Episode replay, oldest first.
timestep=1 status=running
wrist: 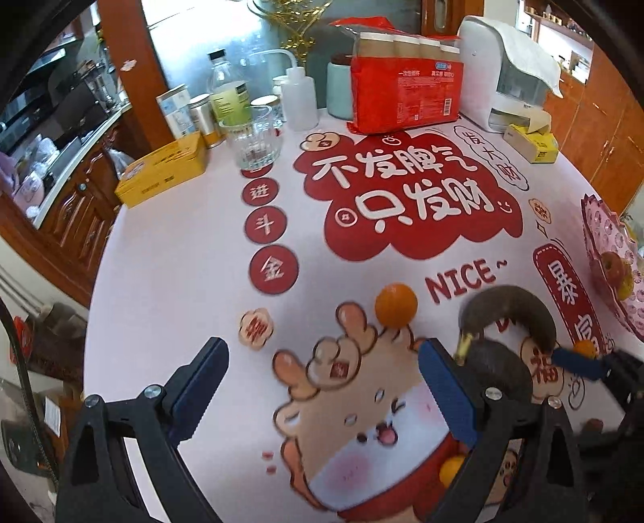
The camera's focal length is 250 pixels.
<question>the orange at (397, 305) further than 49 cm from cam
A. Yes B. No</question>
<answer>B. No</answer>
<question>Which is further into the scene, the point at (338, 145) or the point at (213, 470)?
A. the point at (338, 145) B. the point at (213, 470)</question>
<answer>A. the point at (338, 145)</answer>
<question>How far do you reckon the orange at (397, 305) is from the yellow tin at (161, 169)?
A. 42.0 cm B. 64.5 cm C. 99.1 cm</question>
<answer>A. 42.0 cm</answer>
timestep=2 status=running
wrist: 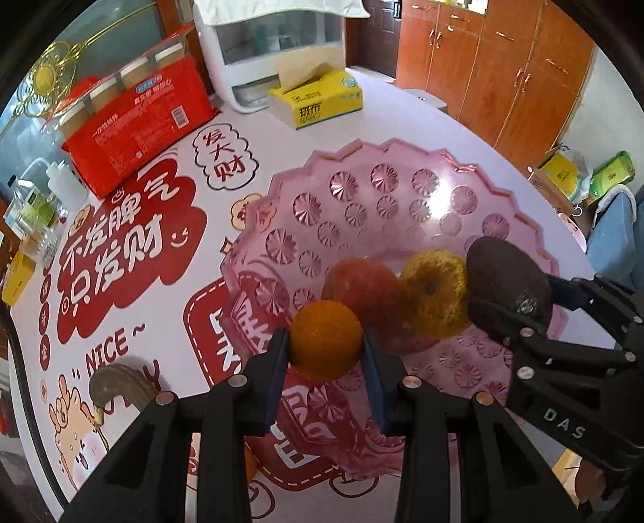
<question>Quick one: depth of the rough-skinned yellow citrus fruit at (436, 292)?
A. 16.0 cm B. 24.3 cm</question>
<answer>A. 16.0 cm</answer>
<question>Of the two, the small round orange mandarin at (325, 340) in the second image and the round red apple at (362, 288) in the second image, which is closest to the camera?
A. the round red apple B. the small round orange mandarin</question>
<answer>B. the small round orange mandarin</answer>
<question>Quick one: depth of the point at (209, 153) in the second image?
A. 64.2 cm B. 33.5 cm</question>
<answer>B. 33.5 cm</answer>
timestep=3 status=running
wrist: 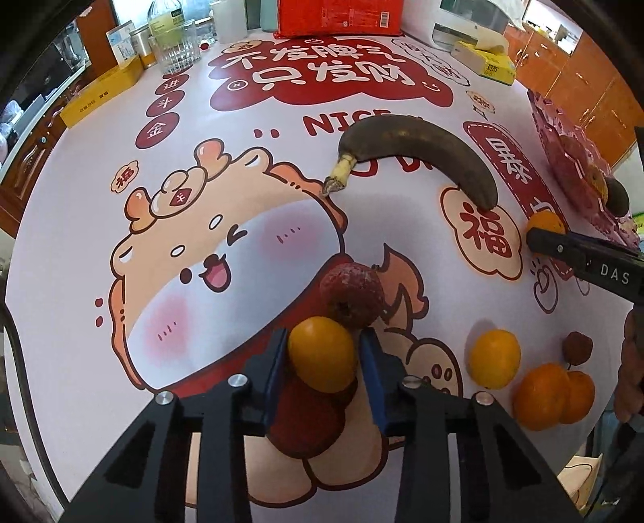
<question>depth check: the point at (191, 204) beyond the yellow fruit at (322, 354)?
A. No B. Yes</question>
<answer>B. Yes</answer>
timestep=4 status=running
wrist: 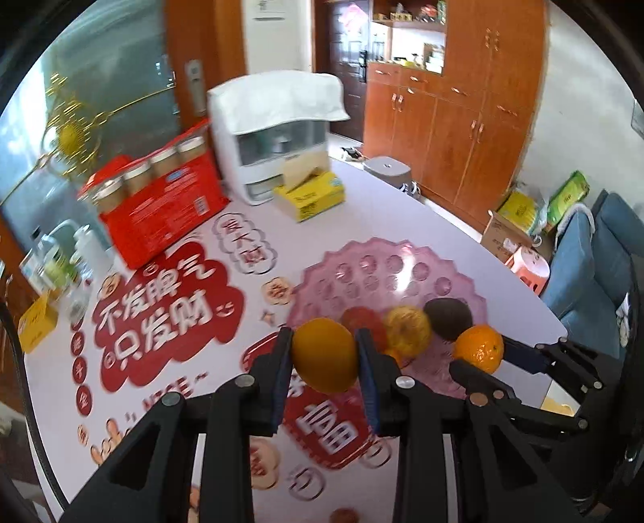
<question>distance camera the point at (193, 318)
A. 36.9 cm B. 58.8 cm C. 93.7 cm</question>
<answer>A. 36.9 cm</answer>
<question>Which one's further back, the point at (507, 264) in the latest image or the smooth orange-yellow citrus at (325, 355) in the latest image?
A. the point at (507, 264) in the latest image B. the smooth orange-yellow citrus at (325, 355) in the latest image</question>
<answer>A. the point at (507, 264) in the latest image</answer>
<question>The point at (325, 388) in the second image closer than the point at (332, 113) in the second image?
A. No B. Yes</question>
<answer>B. Yes</answer>
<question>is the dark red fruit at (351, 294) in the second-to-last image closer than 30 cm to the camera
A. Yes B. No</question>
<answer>A. Yes</answer>
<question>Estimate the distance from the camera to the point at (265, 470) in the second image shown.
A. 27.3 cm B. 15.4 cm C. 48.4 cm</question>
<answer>B. 15.4 cm</answer>
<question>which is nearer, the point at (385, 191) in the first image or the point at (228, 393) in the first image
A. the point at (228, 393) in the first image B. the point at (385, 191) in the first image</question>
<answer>A. the point at (228, 393) in the first image</answer>
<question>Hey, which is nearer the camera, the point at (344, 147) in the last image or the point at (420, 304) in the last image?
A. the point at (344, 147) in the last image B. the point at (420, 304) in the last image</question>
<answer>B. the point at (420, 304) in the last image</answer>
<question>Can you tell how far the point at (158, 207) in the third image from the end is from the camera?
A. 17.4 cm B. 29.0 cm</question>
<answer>B. 29.0 cm</answer>
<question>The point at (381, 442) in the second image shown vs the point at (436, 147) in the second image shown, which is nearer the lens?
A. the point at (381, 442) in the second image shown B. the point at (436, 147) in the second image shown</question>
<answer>A. the point at (381, 442) in the second image shown</answer>
